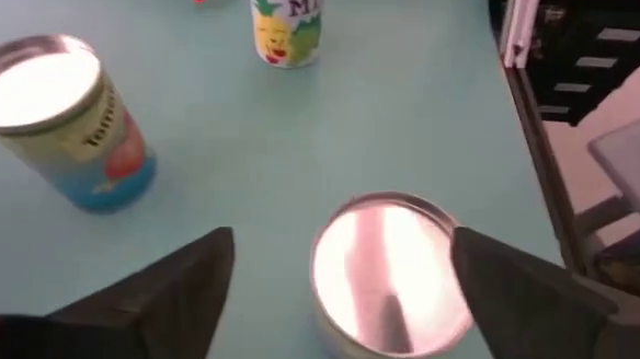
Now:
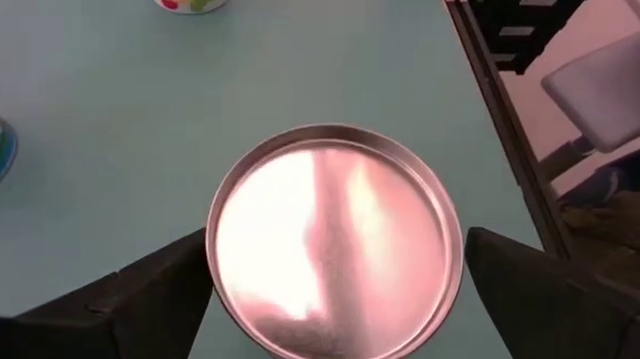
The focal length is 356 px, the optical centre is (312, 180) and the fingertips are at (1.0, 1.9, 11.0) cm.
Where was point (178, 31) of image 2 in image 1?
[276, 82]
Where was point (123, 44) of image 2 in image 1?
[234, 91]
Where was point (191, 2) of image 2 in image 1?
[289, 59]
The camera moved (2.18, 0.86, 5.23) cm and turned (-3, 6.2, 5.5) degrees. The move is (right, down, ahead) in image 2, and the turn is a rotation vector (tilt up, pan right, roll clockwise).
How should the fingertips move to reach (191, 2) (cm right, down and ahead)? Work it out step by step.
Same point in image 1: (289, 59)
Lens distortion: small
Without the rotation = (289, 59) rotated by (3, -6.2, -5.5) degrees = (236, 41)
Disparity in x = 236 - 191 = 45 px
Pixels from centre = 236 - 312 = -76 px
Depth = (focal length * move right - pixels from centre * move ahead) / disparity = (356 * 2.18 - (-76) * 5.23) / 45 = (776.08 - (-397.48)) / 45 = 1173.56 / 45 = 26.1 cm
Right of the camera = (x - centre x) * depth / focal length = (191 - 312) * 26.1 / 356 = -8.9 cm
Down from the camera = (y - centre y) * depth / focal length = (2 - 180) * 26.1 / 356 = -13.1 cm
Offset = (right, down, depth) - fingertips = (-8.9, -13.1, 26.1) - (1.0, 1.9, 11.0) = (-9.9, -15.0, 15.1) cm
If I closed now, would that point be between the fingertips? no
